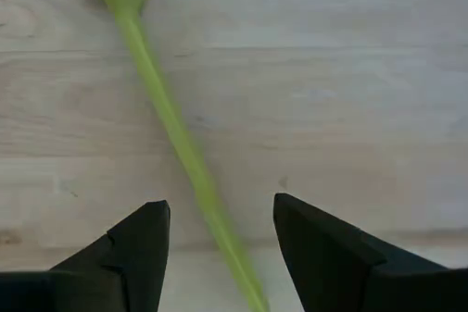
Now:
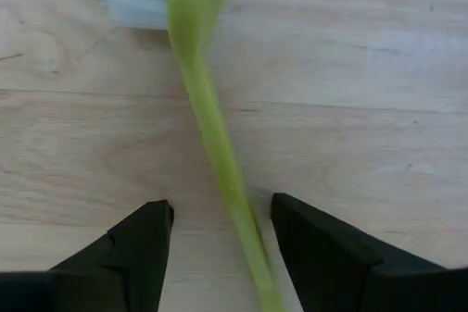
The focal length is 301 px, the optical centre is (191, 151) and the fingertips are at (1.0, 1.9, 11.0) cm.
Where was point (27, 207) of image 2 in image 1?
[19, 144]
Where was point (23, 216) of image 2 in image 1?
[17, 151]
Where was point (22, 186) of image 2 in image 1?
[13, 127]
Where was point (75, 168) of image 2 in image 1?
[53, 109]
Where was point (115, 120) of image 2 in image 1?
[79, 71]
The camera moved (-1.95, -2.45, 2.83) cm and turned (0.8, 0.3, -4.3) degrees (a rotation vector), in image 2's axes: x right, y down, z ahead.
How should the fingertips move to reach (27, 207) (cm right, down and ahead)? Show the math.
Match in image 1: (19, 144)
Lens distortion: small
With the camera's turn undone = (19, 144) rotated by (-0.8, -0.3, 4.3) degrees = (18, 135)
Shift in y = 135 - 207 = -72 px
Pixels from centre = 135 - 151 = -16 px
Depth = (focal length × move down - pixels from centre × move ahead) / shift = (301 × (-2.45) - (-16) × 2.83) / (-72) = (-737.45 - (-45.28)) / (-72) = -692.17 / (-72) = 9.6 cm
Right of the camera = (x - centre x) × depth / focal length = (27 - 191) × 9.6 / 301 = -5.2 cm
Down from the camera = (y - centre y) × depth / focal length = (207 - 151) × 9.6 / 301 = 1.8 cm
Offset = (right, down, depth) - fingertips = (-5.2, 1.8, 9.6) - (1.0, 1.9, 11.0) = (-6.2, -0.1, -1.4) cm
Between the fingers? no
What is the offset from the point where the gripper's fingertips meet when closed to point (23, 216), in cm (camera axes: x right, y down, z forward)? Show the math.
Match in image 1: (17, 151)
Lens distortion: small
With the camera's turn undone = (17, 151) rotated by (-0.8, -0.3, 4.3) degrees = (15, 142)
Shift in y = 142 - 216 = -74 px
Pixels from centre = 142 - 151 = -9 px
Depth = (focal length × move down - pixels from centre × move ahead) / shift = (301 × (-2.45) - (-9) × 2.83) / (-74) = (-737.45 - (-25.47)) / (-74) = -711.98 / (-74) = 9.6 cm
Right of the camera = (x - centre x) × depth / focal length = (23 - 191) × 9.6 / 301 = -5.4 cm
Down from the camera = (y - centre y) × depth / focal length = (216 - 151) × 9.6 / 301 = 2.1 cm
Offset = (right, down, depth) - fingertips = (-5.4, 2.1, 9.6) - (1.0, 1.9, 11.0) = (-6.4, 0.2, -1.4) cm
Between the fingers? no
